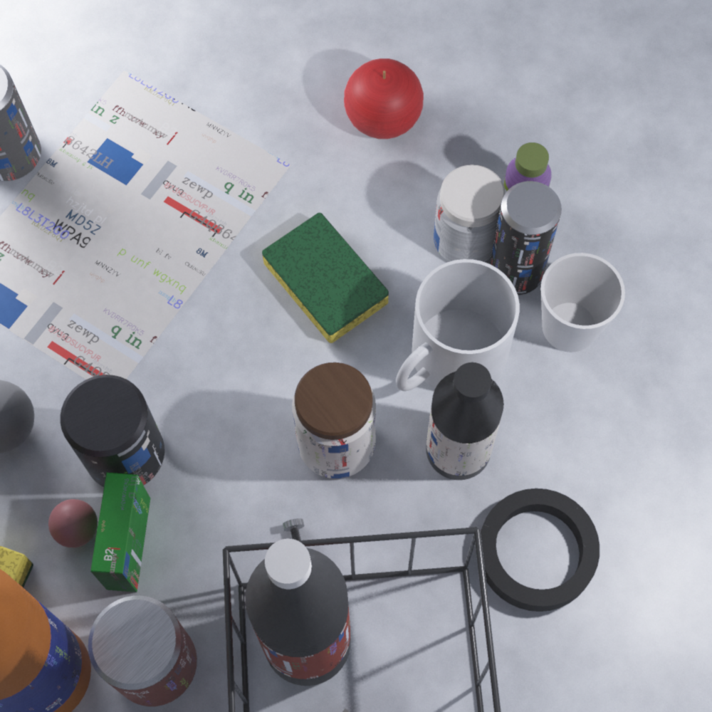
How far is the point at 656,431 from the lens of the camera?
1.21 meters

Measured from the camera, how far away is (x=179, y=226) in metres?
1.29

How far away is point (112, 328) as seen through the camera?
1253 millimetres

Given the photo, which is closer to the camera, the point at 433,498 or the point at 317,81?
the point at 433,498

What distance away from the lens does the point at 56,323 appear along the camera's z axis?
125.5 centimetres

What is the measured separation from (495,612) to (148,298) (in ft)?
1.46

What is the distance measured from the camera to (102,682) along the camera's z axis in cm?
112.7

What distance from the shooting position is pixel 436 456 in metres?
1.16

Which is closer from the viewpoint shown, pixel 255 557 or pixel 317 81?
pixel 255 557

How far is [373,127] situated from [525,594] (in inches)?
18.71

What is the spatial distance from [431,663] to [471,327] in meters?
0.32

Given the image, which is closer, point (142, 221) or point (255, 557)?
point (255, 557)

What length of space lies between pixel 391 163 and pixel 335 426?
1.142ft

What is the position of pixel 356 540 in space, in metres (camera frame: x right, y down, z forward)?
(0.000, 0.146, 1.030)

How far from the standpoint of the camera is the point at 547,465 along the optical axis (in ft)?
3.93

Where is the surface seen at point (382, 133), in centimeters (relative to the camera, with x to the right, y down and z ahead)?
(2.6, -22.0, 129.1)

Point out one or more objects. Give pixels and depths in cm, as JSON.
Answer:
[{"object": "mug", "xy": [461, 322], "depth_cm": 124.8}, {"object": "jar", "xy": [468, 213], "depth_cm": 118.9}]

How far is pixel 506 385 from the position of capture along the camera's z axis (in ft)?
4.03
